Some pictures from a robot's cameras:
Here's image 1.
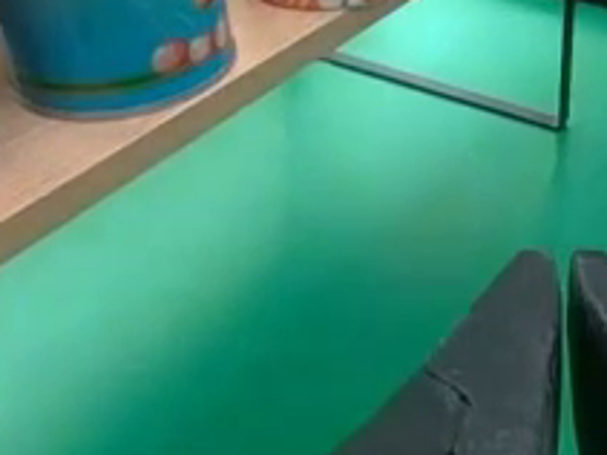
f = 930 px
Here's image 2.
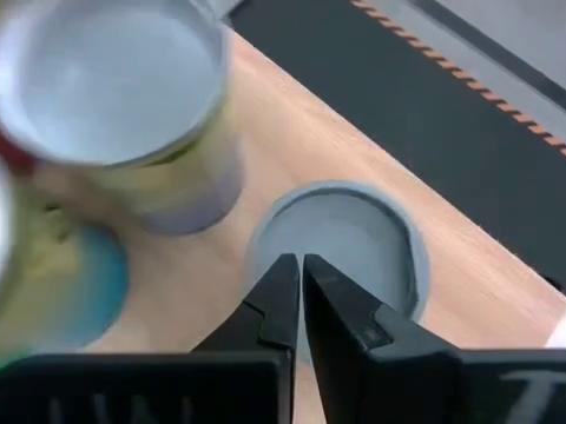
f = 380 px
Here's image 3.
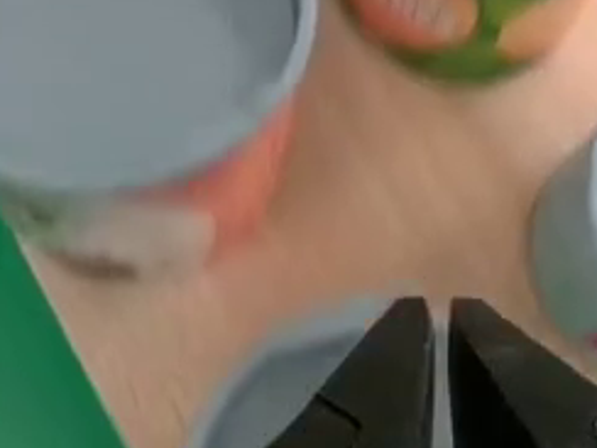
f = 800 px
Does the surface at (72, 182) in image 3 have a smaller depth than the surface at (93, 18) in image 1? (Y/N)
Y
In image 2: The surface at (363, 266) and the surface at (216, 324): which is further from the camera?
surface at (216, 324)
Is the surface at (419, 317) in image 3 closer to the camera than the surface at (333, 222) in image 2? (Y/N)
Y
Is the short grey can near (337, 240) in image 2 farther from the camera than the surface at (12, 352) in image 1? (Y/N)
N
